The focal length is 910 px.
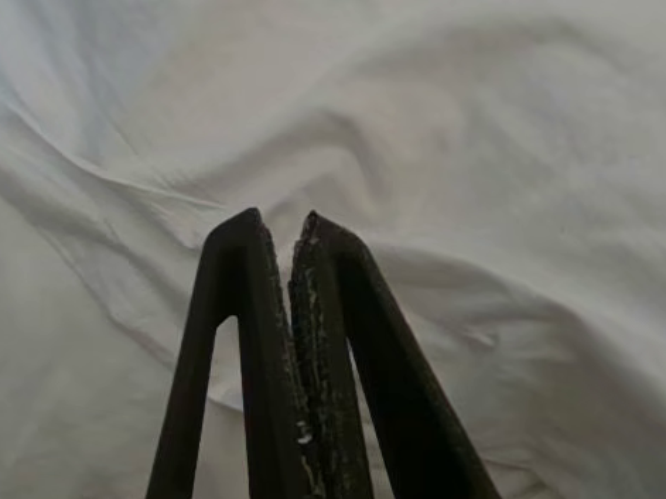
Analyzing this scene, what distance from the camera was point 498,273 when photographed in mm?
354

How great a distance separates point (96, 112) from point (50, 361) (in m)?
0.11

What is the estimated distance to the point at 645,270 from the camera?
343 millimetres

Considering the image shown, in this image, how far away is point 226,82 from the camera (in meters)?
0.37

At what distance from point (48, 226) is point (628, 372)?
237 millimetres

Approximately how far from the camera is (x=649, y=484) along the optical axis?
37.1 centimetres

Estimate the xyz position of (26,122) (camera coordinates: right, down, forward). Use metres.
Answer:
(-0.133, -0.055, 0.385)

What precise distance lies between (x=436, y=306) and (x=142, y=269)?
4.73 inches

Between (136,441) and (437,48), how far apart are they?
208mm

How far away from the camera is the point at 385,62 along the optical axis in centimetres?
36.7

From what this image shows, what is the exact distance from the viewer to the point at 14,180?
380mm

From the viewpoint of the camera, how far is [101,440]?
0.40m

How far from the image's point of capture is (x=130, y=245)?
1.207ft

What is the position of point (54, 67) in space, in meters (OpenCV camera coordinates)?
(-0.124, -0.081, 0.396)

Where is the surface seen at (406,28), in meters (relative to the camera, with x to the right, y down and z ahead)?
(0.028, -0.087, 0.369)

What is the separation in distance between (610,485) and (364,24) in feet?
0.71

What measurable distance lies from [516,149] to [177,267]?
5.50 inches

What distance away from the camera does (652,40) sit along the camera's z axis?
14.12 inches
